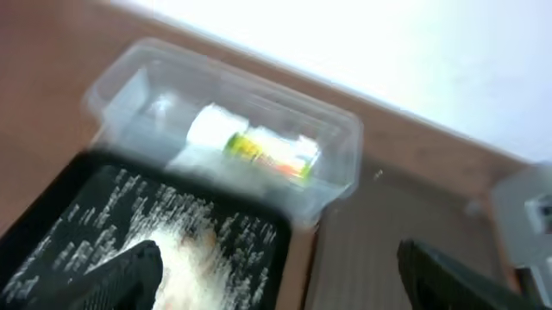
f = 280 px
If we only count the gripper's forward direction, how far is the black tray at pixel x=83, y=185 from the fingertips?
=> roughly 21.8 cm
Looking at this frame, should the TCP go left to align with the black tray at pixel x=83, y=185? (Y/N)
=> Y
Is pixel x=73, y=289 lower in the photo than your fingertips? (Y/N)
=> Y
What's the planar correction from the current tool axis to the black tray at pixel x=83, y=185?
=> 23.8 cm left / 11.1 cm down
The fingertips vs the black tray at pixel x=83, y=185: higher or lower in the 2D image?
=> lower
